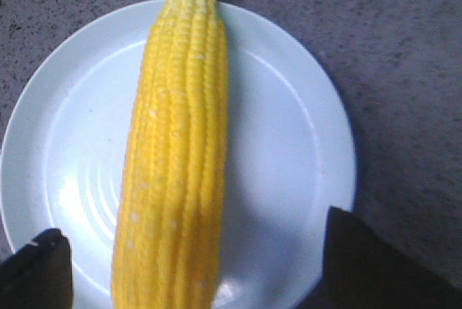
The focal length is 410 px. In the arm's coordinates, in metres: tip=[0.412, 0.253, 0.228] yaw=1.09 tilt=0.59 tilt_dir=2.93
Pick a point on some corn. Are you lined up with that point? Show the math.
Corn: at (167, 238)
Going straight down, the gripper lands at: (236, 243)
Error right in the image ≈ -0.027 m
Error up in the image ≈ 0.004 m
Image right, in the arm's axes = (cos(yaw), sin(yaw)) = (cos(1.09), sin(1.09)) = (0.462, 0.887)
Image up, in the arm's axes = (-sin(yaw), cos(yaw)) = (-0.887, 0.462)
Move = error right × image right + error up × image up = -0.027 × (0.462, 0.887) + 0.004 × (-0.887, 0.462) = (-0.016, -0.022) m
Goal = tip + move = (0.412, 0.253) + (-0.016, -0.022) = (0.396, 0.231) m
Length of the move = √((-0.016)² + (-0.022)²) = 0.027 m
Lined up (within 0.02 m)? 0.027 ≥ 0.02, so no
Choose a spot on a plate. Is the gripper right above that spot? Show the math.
Plate: at (290, 165)
Going straight down, the gripper lands at: (236, 243)
Error right in the image ≈ 0.030 m
Error up in the image ≈ 0.039 m
Image right, in the arm's axes = (cos(yaw), sin(yaw)) = (cos(1.09), sin(1.09)) = (0.462, 0.887)
Image up, in the arm's axes = (-sin(yaw), cos(yaw)) = (-0.887, 0.462)
Move = error right × image right + error up × image up = 0.030 × (0.462, 0.887) + 0.039 × (-0.887, 0.462) = (-0.021, 0.045) m
Goal = tip + move = (0.412, 0.253) + (-0.021, 0.045) = (0.391, 0.298) m
Length of the move = √((-0.021)² + 0.045²) = 0.050 m
Lined up (within 0.02 m)? 0.050 ≥ 0.02, so no
